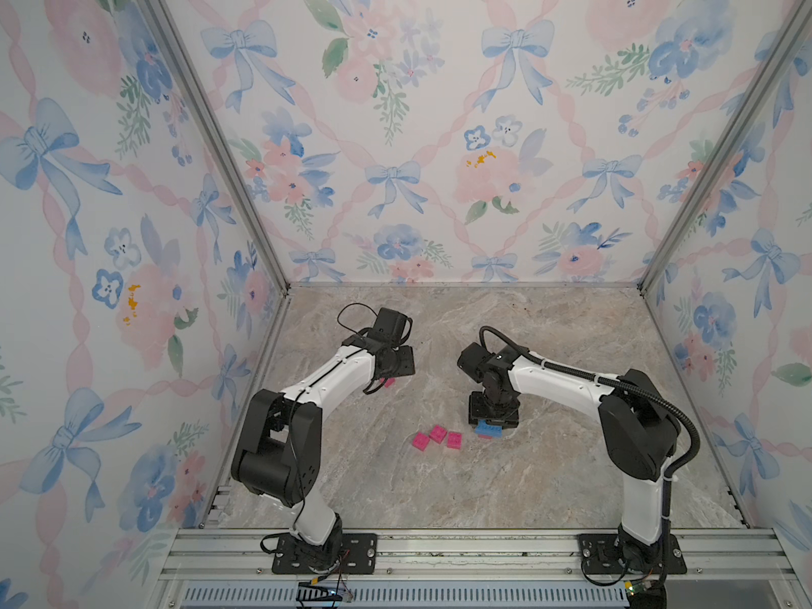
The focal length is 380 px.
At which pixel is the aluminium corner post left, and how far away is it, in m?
(276, 267), 1.183 m
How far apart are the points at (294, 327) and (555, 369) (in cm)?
81.4
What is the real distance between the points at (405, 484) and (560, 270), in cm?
80.0
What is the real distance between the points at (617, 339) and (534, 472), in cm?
48.1
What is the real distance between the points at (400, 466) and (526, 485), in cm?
28.8
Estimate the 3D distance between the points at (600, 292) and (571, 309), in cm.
13.0
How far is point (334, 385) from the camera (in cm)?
54.8
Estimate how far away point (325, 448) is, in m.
0.899
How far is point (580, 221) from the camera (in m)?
1.092
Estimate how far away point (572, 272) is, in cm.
122.8
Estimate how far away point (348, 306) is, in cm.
78.5
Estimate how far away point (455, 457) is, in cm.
88.3
